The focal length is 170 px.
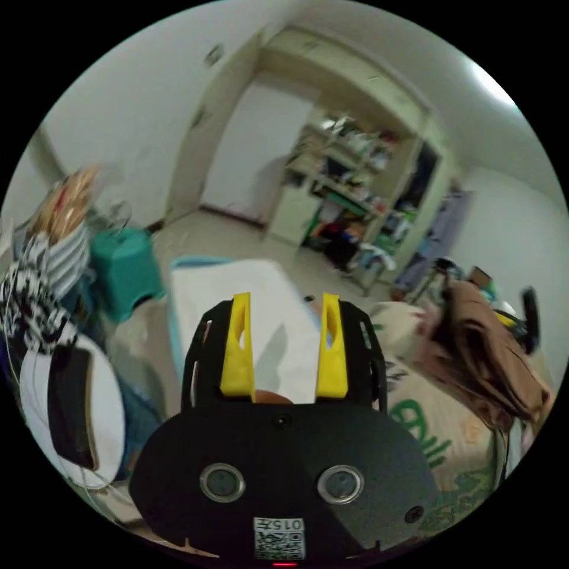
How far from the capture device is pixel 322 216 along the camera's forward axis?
2600 millimetres

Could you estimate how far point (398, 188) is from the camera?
2047mm

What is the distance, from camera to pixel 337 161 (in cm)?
232.9

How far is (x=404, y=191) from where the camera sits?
6.986 feet

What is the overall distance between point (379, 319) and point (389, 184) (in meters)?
3.07

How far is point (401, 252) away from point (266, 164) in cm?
294.6

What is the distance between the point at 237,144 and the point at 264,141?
0.45 m

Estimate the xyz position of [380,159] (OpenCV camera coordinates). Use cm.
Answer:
(177.0, -245.3, 223.4)

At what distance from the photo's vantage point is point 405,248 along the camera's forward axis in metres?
2.66

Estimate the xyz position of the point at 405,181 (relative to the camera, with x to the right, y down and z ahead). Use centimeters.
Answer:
(197.3, -181.3, 198.4)

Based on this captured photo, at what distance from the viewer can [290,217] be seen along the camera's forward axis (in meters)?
2.35

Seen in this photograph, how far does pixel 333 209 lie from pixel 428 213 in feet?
6.42

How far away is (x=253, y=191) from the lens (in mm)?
2647

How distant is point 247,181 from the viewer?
99.83 inches

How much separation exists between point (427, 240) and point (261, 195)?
142.89 inches

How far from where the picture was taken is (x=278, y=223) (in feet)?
7.89

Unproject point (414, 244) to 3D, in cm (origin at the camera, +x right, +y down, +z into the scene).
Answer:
(255.0, -92.4, 265.9)

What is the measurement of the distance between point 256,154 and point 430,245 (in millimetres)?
3959
